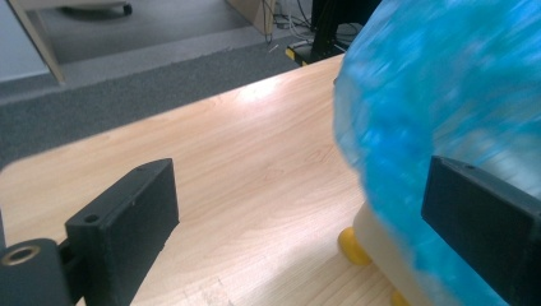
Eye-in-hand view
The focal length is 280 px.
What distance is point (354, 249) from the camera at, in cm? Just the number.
31.9
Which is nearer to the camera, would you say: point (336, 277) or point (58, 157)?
point (336, 277)
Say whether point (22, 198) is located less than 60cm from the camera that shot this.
Yes.
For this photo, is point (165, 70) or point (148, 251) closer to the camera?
point (148, 251)
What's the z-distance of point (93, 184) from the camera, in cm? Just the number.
34.6
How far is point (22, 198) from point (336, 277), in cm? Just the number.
37.8
